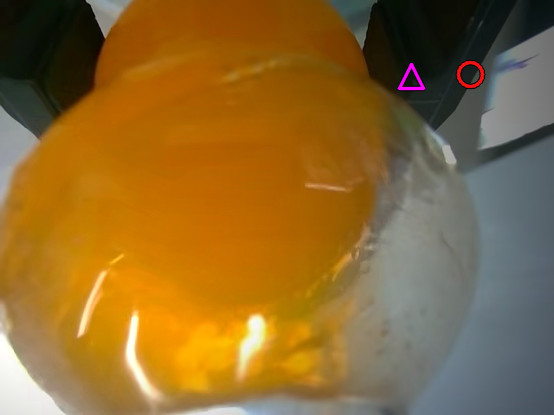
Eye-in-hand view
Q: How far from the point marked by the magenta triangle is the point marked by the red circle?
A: About 1.0cm
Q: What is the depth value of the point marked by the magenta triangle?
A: About 6.6cm
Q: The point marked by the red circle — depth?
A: About 6.3cm
